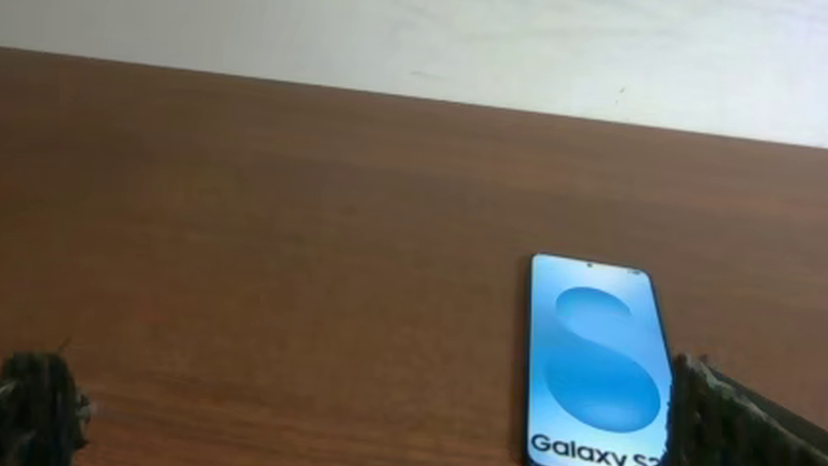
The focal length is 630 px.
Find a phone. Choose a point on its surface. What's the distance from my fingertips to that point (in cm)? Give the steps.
Where the fingertips would meet: pixel (378, 391), depth ≈ 9.5 cm
Phone: pixel (599, 355), depth ≈ 33.2 cm
Ahead = object depth - fingertip depth = 33.2 - 9.5 = 23.7 cm
Right of the fingertips ≈ 11.5 cm
Down from the fingertips ≈ 6.5 cm
Distance = √(ahead² + right² + down²) = √(23.7² + 11.5² + 6.5²) = 27.1 cm
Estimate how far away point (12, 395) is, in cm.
7.9
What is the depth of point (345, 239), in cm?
41.7
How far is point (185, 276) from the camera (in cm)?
37.3
